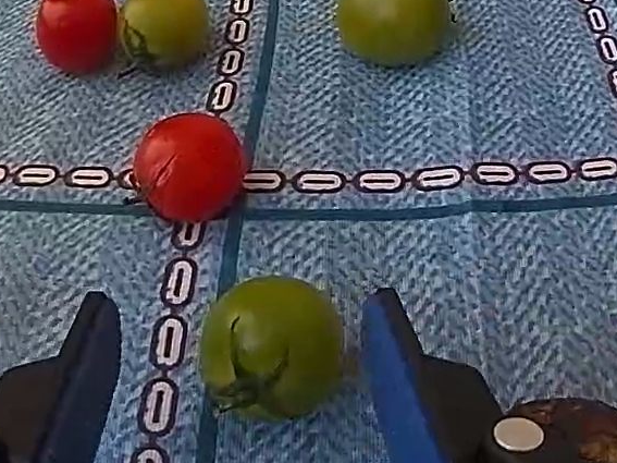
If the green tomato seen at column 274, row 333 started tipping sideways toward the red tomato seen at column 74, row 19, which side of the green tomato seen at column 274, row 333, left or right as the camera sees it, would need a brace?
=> left
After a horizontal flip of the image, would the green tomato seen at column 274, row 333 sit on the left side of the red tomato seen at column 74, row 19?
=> yes
